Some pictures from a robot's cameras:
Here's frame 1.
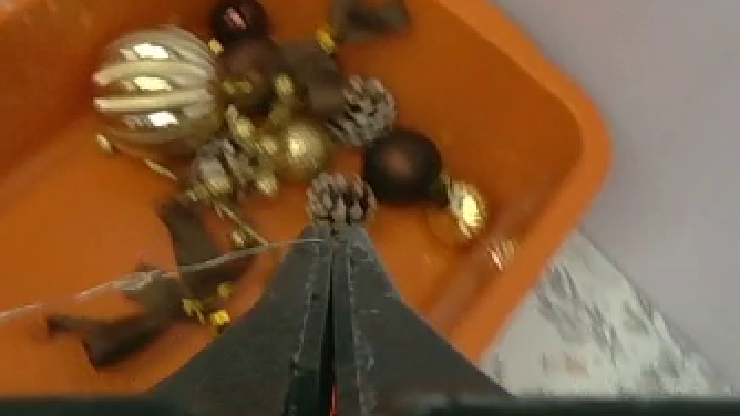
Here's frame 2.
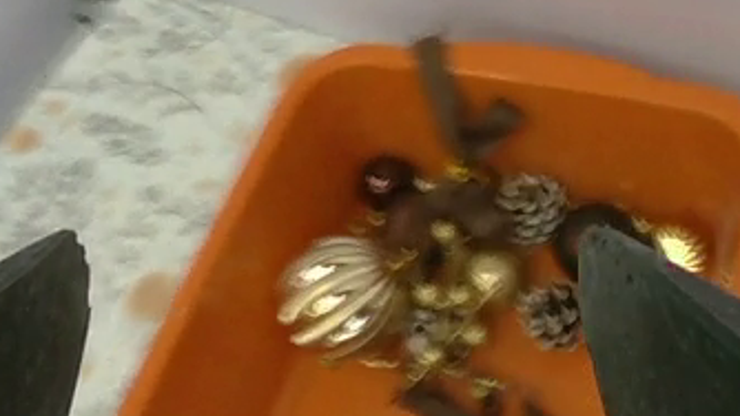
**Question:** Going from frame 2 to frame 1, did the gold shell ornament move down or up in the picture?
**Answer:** Up.

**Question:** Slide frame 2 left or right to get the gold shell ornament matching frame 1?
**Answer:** Left.

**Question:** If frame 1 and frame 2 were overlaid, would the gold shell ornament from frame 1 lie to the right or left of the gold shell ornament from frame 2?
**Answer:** Left.

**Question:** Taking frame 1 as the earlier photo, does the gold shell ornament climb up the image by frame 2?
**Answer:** No.

